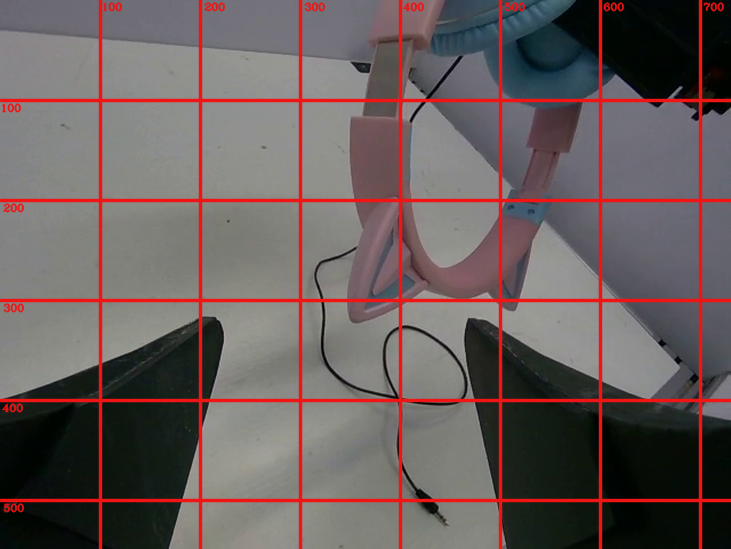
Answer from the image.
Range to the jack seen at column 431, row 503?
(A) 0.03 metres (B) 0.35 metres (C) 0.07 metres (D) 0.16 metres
B
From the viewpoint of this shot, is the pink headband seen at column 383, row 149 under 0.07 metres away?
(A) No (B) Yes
A
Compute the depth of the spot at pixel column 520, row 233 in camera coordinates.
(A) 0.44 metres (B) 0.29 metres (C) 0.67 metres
B
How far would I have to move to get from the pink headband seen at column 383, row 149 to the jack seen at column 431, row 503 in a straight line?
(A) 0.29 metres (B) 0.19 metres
A
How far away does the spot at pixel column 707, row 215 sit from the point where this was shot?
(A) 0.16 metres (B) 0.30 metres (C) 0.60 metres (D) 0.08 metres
C
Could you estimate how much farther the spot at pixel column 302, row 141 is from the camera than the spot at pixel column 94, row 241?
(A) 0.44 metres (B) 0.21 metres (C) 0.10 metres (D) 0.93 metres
B
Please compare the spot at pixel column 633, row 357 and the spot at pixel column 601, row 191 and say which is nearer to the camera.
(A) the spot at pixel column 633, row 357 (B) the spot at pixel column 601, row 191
A
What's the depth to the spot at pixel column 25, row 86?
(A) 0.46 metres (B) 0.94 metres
A
